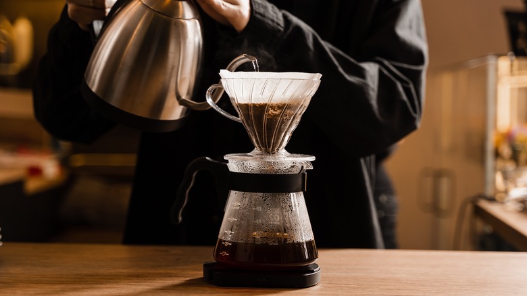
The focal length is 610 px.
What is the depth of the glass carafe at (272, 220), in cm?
80.8
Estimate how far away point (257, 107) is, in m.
0.800
